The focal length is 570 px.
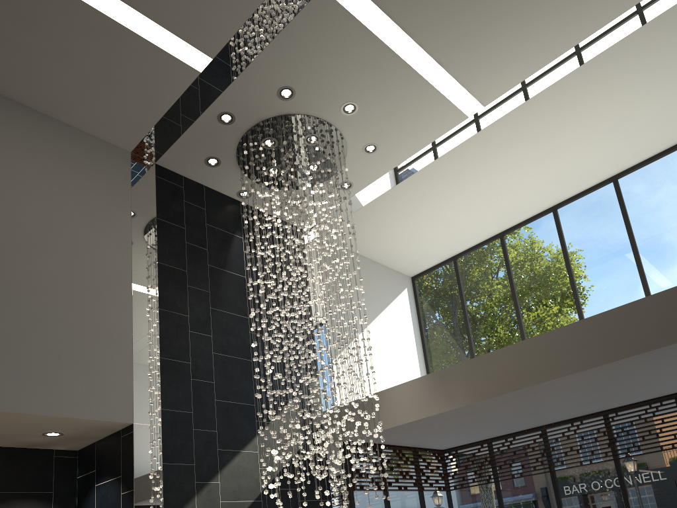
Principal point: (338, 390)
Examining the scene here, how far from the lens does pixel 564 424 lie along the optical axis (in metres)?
7.84

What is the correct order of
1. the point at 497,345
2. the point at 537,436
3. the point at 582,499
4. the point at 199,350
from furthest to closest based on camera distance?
the point at 497,345, the point at 537,436, the point at 582,499, the point at 199,350

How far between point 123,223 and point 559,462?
624cm

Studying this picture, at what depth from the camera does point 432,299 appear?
9.76m

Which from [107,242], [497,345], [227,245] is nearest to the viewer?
[107,242]

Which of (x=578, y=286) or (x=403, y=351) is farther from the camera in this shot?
(x=403, y=351)

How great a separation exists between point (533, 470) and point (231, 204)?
5.48 m

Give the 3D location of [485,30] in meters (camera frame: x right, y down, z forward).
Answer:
(1.39, -3.40, 5.38)

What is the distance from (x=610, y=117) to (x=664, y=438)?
3903 mm

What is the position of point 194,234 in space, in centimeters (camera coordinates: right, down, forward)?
(-171, -185, 674)

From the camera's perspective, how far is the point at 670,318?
503 centimetres

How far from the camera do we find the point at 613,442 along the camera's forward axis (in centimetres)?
736

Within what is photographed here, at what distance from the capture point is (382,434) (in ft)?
24.4

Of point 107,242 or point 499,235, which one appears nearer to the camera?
point 107,242

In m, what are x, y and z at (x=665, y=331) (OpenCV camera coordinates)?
(2.90, -0.53, 5.05)

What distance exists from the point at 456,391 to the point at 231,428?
2.57m

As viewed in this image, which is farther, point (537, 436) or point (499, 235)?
point (499, 235)

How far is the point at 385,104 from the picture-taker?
6.14m

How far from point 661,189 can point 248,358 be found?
576 cm

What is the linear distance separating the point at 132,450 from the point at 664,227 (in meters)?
6.98

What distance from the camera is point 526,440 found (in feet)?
26.8

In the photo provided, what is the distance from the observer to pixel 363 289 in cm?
896

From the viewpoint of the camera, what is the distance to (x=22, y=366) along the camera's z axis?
4.93 meters
